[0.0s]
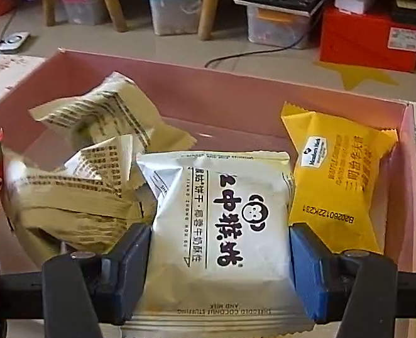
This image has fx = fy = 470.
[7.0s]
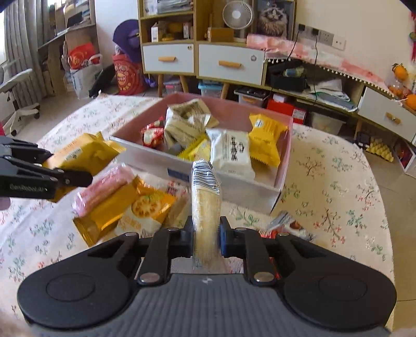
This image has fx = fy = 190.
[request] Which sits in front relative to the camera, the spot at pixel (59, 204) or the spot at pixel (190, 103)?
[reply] The spot at pixel (59, 204), I think.
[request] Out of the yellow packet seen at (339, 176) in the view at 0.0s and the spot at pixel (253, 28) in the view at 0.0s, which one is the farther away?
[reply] The more distant is the spot at pixel (253, 28) in the view at 0.0s.
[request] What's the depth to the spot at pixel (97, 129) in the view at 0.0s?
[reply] It's roughly 258 mm from the lens.
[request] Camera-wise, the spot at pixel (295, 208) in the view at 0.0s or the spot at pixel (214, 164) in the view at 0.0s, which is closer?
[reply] The spot at pixel (214, 164) in the view at 0.0s, by the look of it.
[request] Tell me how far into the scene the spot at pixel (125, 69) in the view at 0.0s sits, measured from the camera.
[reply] Maybe 321 mm.
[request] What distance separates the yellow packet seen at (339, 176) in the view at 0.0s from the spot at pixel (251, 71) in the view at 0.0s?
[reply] The distance is about 807 mm.
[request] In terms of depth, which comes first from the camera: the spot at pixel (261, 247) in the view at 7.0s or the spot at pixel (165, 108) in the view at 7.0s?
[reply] The spot at pixel (261, 247) in the view at 7.0s, I think.
